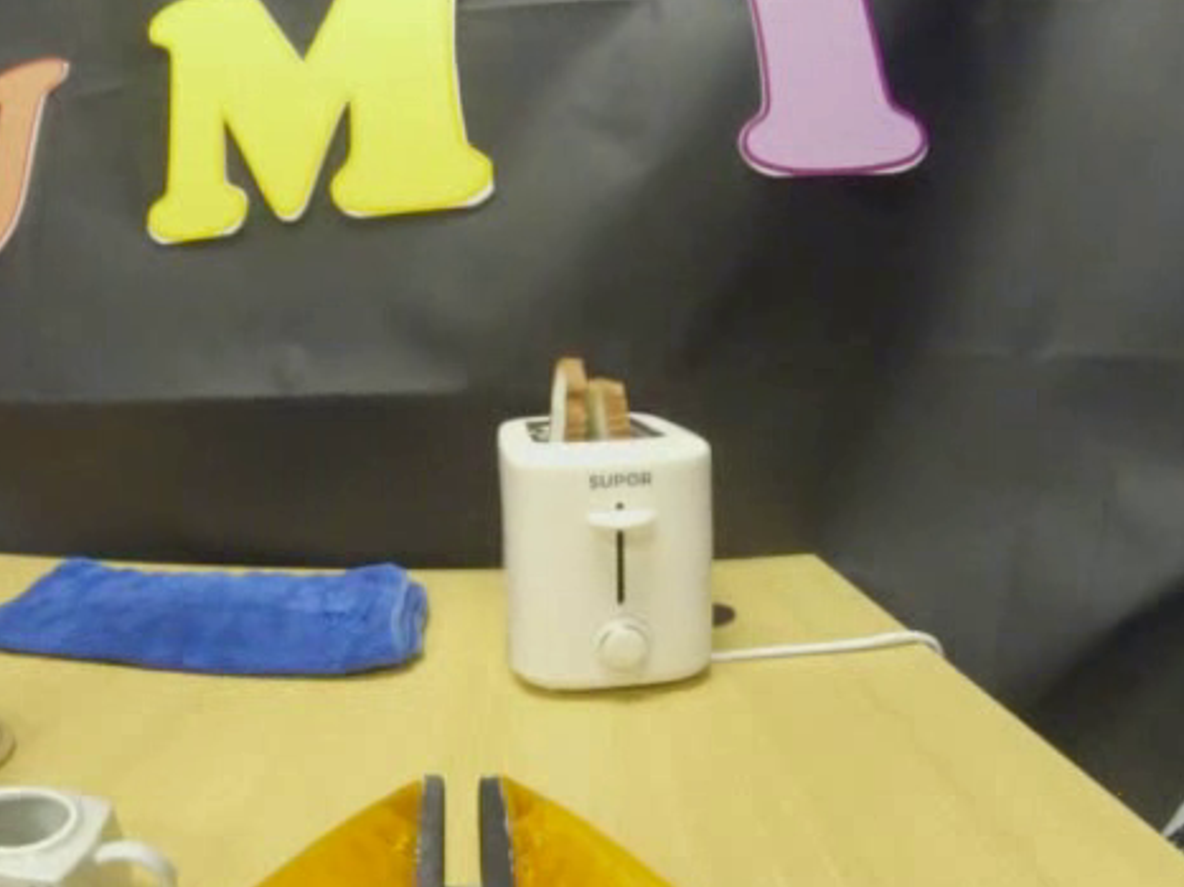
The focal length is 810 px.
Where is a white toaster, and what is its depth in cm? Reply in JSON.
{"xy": [608, 501], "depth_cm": 44.0}
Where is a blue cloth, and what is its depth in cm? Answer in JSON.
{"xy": [113, 616], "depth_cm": 56.0}
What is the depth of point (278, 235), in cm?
70.8
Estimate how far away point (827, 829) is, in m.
0.282
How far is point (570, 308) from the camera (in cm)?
64.8
